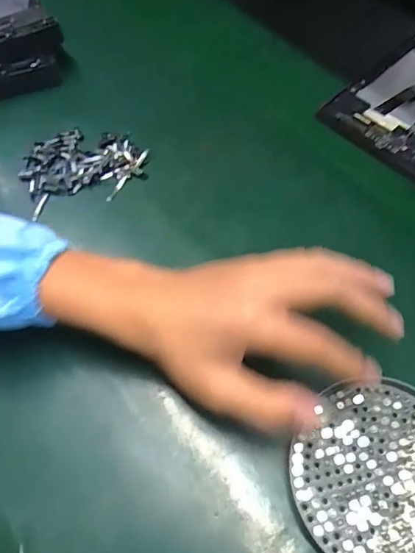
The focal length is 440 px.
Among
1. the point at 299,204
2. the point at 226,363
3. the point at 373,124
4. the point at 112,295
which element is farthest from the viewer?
the point at 373,124

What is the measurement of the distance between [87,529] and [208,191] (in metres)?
0.27

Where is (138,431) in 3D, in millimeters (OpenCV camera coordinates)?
(-45, 103, 304)

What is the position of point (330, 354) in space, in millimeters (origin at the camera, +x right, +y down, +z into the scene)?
(71, 45, 251)

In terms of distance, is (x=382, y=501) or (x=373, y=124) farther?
(x=373, y=124)

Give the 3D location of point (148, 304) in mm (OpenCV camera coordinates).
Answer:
(-36, 17, 277)

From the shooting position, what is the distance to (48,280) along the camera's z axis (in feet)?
0.94

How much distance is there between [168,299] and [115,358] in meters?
0.08

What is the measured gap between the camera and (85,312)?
0.916ft

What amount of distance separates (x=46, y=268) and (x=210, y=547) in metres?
0.20

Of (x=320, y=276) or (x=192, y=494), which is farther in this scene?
(x=192, y=494)

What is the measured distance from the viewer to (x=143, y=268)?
0.982 feet

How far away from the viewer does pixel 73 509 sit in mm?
287

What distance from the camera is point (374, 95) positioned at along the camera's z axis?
46.0 centimetres

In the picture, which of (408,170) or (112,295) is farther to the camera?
(408,170)

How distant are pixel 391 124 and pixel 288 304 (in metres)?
0.29

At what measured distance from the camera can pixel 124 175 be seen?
16.16 inches

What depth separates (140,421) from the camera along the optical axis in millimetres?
306

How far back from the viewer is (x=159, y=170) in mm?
413

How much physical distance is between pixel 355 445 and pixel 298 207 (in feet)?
0.68

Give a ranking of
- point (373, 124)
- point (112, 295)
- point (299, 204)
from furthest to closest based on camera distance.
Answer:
1. point (373, 124)
2. point (299, 204)
3. point (112, 295)

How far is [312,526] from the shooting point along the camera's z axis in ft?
0.85

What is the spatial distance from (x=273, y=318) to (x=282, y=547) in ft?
0.45
